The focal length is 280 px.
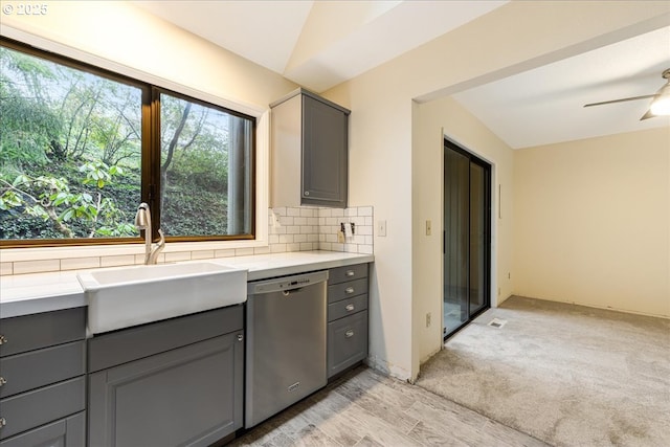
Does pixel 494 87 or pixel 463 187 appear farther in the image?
pixel 463 187

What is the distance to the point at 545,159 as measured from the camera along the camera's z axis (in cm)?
440

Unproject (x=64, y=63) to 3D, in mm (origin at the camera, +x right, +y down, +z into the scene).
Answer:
(-1466, -868, 1515)

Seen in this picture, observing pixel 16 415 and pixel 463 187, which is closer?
pixel 16 415

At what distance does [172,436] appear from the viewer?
125 centimetres

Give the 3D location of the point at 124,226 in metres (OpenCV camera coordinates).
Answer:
(-1.30, 0.02, 1.73)

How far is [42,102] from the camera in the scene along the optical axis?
1.47m

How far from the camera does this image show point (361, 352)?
7.27ft

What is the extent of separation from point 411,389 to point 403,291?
68 cm

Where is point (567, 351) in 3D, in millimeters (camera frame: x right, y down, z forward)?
(2163, 1186, 2596)

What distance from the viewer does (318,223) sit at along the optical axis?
273cm

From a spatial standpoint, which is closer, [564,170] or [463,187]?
[463,187]

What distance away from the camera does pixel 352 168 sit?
2412mm

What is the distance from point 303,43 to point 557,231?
4.53 meters

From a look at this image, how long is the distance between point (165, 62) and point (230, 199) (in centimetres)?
99

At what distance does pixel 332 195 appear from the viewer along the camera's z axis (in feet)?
7.57

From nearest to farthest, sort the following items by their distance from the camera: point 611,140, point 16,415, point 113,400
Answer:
1. point 16,415
2. point 113,400
3. point 611,140

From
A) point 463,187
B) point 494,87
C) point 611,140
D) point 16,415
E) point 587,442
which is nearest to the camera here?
point 16,415

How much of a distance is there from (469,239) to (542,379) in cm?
166

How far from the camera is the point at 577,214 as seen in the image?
4168 millimetres

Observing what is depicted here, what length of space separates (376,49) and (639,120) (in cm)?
368

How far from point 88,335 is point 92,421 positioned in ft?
1.09

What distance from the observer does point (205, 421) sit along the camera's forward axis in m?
1.35
